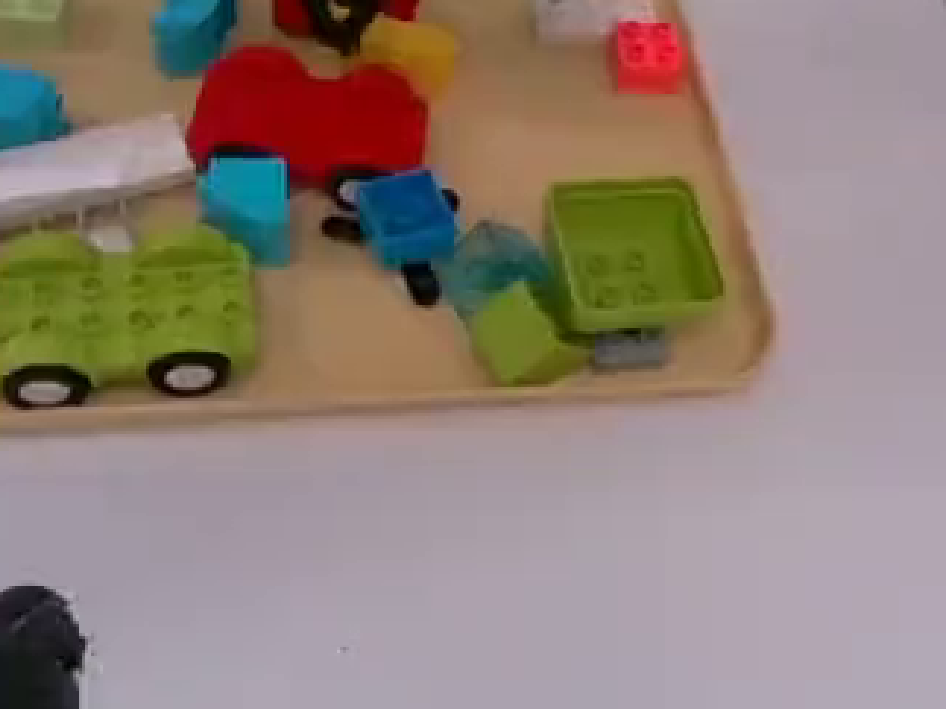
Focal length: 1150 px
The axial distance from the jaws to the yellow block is 431 mm.
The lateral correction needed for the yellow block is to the left.
